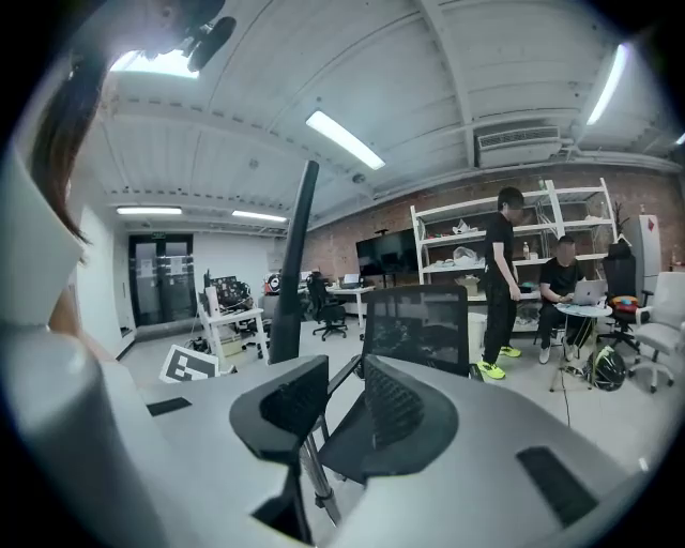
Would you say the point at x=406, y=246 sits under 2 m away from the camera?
No.
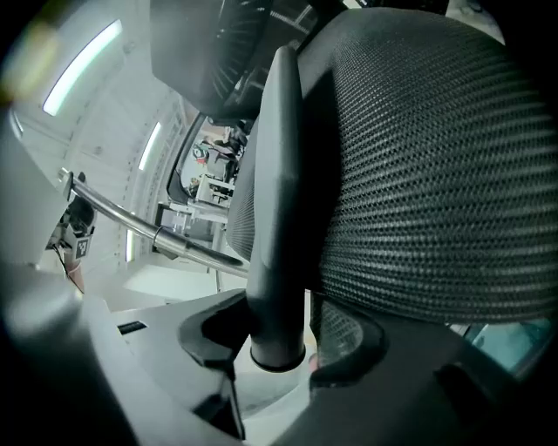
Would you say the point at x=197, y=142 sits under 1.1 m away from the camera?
No.
